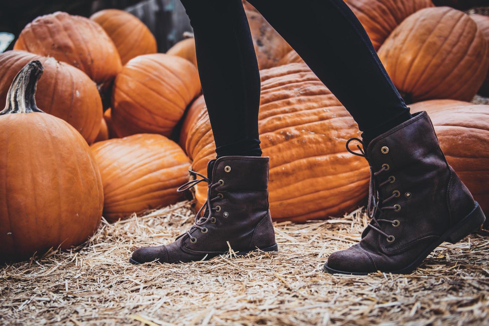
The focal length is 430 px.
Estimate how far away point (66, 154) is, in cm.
98.7
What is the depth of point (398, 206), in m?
0.700
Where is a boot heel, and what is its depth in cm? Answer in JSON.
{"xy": [466, 225], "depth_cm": 68.4}
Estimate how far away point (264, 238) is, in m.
0.837
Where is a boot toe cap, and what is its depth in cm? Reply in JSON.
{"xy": [350, 262], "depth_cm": 68.3}
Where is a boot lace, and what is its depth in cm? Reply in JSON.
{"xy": [375, 195], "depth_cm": 75.0}
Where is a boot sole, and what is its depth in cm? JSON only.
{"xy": [239, 253], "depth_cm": 82.3}
